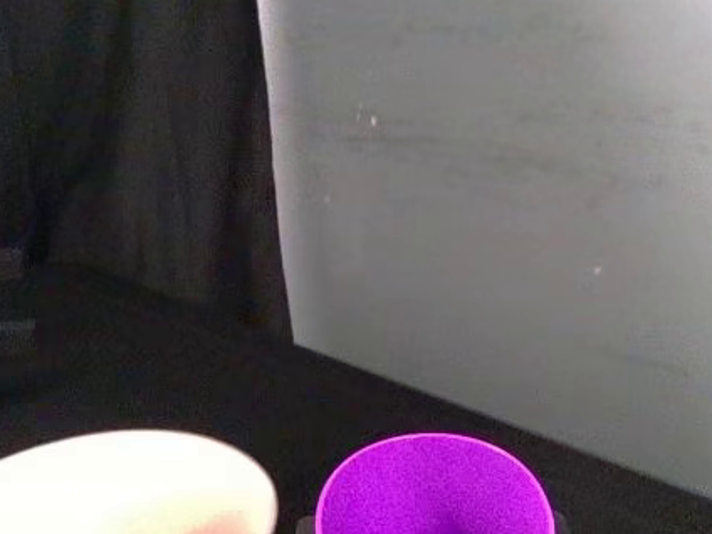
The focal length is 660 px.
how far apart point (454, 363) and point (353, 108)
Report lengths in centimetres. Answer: Best guess: 36 centimetres.
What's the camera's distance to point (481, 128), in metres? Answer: Maybe 0.76 metres.
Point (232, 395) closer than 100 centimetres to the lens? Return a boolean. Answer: true
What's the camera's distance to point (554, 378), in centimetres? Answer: Looks like 76 centimetres.
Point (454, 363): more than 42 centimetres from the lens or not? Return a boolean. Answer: true
